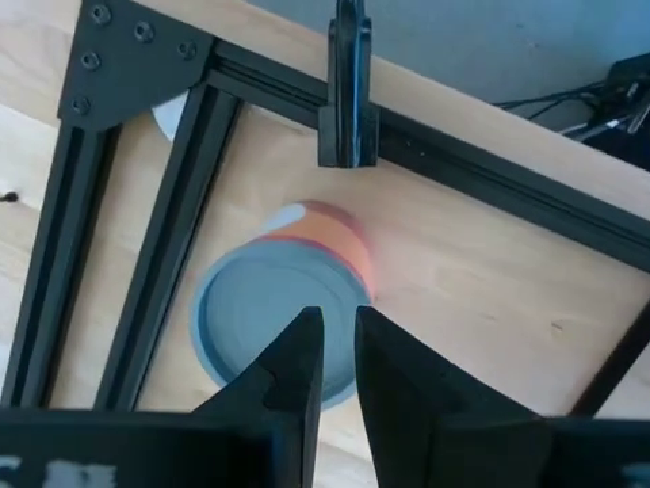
In the pointing direction, the distance still to close between the jaws and the black frame rail at (145, 56) is 10.6 cm.
The alignment correction needed for the black frame rail at (145, 56) in the gripper frame is 7.4 cm left and 6.9 cm up.
